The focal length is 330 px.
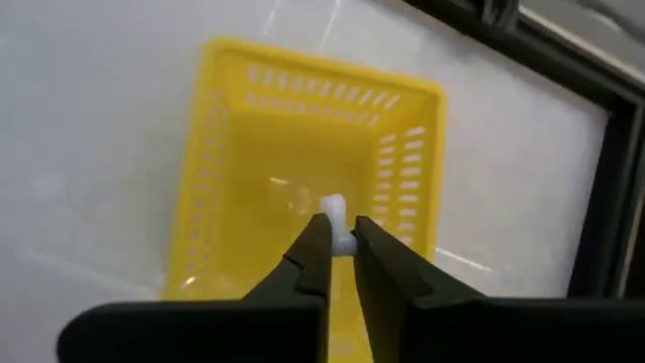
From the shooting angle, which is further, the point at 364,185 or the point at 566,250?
the point at 566,250

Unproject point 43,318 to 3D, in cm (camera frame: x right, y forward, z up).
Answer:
(-14.1, 16.6, -7.1)

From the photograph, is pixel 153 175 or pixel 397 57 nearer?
pixel 153 175

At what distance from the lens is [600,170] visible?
0.244m

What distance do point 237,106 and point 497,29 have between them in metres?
0.176

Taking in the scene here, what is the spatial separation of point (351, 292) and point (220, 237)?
82 mm

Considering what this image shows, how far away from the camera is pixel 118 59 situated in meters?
0.181

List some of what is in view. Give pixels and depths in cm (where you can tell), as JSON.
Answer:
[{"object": "yellow basket", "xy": [242, 151], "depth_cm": 18.7}, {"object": "small white trinket", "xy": [338, 214]}]

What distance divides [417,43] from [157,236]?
0.202 m

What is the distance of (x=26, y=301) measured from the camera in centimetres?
16.5

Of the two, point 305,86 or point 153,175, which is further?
point 153,175

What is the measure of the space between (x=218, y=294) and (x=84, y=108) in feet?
0.410

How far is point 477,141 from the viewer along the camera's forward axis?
0.226m

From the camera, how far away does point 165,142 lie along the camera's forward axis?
18.4 centimetres

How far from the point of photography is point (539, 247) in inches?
9.09

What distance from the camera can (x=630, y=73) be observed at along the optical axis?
0.242 meters

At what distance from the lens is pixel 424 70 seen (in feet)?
0.723

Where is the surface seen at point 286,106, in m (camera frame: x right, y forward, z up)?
(-0.019, 0.181, 0.040)
